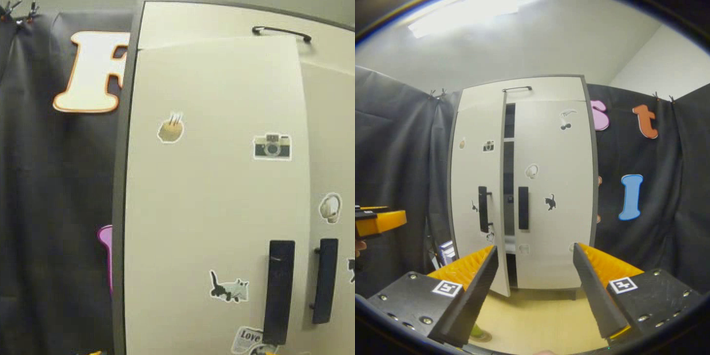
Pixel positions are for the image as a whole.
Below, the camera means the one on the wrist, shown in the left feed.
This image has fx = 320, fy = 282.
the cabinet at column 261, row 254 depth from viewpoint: 34.4 cm
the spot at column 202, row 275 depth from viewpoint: 36.0 cm
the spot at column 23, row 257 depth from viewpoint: 69.7 cm
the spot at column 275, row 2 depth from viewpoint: 172.5 cm
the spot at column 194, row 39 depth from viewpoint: 49.3 cm
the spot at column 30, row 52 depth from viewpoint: 79.8 cm
